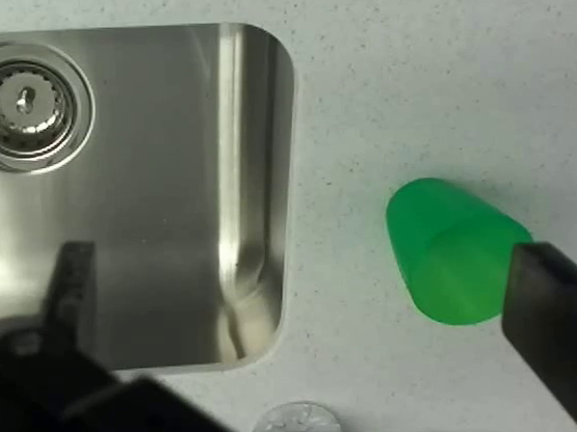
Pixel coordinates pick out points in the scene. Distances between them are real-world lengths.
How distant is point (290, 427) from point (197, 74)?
0.29 m

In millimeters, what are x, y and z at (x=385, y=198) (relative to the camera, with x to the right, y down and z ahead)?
(64, -12, 545)

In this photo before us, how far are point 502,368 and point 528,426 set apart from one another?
0.224ft

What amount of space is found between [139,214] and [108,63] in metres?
0.14

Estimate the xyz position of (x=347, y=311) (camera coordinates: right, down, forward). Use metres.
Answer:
(0.041, 0.069, 0.583)

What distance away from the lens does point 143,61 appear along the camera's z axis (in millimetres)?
616

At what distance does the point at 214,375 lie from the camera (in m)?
0.58

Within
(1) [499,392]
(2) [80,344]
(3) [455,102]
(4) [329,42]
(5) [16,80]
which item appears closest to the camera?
(2) [80,344]

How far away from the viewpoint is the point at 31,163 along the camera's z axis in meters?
0.64

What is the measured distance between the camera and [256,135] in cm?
63.2

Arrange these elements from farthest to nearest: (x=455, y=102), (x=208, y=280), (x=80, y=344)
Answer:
(x=208, y=280) > (x=455, y=102) > (x=80, y=344)

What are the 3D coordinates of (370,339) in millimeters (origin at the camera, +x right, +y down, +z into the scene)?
(59, 92, 599)

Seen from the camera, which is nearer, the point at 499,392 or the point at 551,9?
the point at 551,9

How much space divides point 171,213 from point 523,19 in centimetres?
33.0

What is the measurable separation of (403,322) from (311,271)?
8.7cm

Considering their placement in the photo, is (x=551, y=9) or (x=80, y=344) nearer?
(x=80, y=344)

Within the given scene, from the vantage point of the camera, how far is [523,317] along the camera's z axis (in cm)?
16.5

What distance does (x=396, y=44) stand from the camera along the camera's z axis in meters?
0.49

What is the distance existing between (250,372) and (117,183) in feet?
0.67

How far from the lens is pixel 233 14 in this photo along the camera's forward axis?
46.0 centimetres

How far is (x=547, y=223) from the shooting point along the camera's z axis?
0.58 metres

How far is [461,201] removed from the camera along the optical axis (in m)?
0.51

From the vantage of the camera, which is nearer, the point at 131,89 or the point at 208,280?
the point at 131,89
